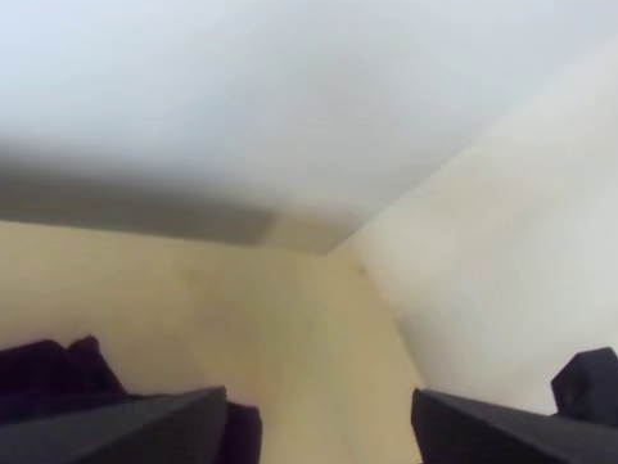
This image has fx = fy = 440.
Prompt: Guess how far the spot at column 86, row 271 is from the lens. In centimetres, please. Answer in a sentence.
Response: The spot at column 86, row 271 has a depth from the camera of 30.7 cm.

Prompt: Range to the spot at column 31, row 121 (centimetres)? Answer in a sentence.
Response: Along the camera's viewing axis, the spot at column 31, row 121 is 41.4 cm out.

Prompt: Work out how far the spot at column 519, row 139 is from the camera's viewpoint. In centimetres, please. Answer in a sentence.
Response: The camera depth at the spot at column 519, row 139 is 82.4 cm.

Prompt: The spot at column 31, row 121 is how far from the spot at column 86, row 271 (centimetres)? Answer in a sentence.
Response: In the real scene, the spot at column 86, row 271 and the spot at column 31, row 121 are separated by 23.6 cm, point to point.

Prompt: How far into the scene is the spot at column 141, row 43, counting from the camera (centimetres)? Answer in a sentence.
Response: Looking through the camera, the spot at column 141, row 43 is about 40.4 cm away.

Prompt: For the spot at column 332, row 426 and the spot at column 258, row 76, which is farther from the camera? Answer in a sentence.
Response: Depth comparison of the spot at column 332, row 426 and the spot at column 258, row 76: the farther is the spot at column 258, row 76.

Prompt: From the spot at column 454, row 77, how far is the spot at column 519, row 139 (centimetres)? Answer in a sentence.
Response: A straight line from the spot at column 454, row 77 to the spot at column 519, row 139 would be 28.1 cm long.

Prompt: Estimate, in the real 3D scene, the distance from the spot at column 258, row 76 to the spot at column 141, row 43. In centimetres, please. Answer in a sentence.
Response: The distance from the spot at column 258, row 76 to the spot at column 141, row 43 is 15.3 cm.

